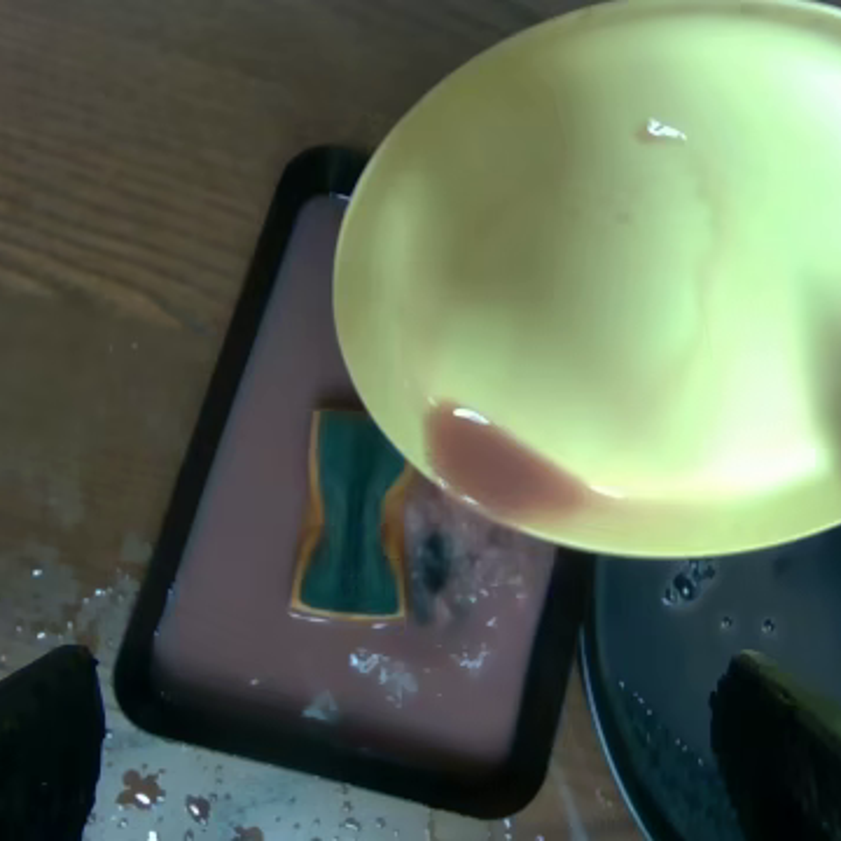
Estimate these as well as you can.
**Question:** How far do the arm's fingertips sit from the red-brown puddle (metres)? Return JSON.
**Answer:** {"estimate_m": 0.147}

